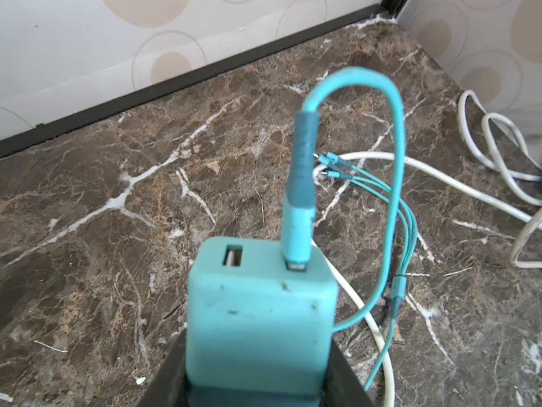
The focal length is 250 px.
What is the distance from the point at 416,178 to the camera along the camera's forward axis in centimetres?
32.2

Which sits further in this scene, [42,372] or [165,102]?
[165,102]

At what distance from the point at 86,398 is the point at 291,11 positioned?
0.48 m

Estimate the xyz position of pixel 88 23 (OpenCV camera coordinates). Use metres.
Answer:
(-0.180, -0.165, 0.227)

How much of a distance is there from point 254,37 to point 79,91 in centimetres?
24.4

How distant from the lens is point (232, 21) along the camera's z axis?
0.32m

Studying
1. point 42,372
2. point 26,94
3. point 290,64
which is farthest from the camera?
point 290,64

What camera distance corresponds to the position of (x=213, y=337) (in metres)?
0.06

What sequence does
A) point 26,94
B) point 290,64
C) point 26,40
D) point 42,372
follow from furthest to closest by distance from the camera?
point 290,64
point 26,94
point 26,40
point 42,372

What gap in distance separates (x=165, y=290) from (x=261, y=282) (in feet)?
0.63

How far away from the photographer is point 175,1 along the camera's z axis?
10.25 inches

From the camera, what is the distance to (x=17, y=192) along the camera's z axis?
0.22m

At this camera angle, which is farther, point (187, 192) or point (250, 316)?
point (187, 192)

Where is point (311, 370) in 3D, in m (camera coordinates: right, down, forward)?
(0.011, 0.042, 0.067)

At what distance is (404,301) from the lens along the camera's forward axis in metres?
0.27

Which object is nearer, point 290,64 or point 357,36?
point 290,64

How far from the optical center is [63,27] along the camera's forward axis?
21.7cm

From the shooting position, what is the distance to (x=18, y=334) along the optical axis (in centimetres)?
18.5

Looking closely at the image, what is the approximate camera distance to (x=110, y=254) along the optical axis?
0.22 metres

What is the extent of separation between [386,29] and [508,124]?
22.4cm

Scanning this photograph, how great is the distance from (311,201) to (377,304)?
0.777 feet

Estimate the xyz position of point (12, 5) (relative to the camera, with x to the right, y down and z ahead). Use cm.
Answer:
(-21.4, -15.3, 18.6)

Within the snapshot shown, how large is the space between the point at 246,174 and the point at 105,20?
20.2 centimetres
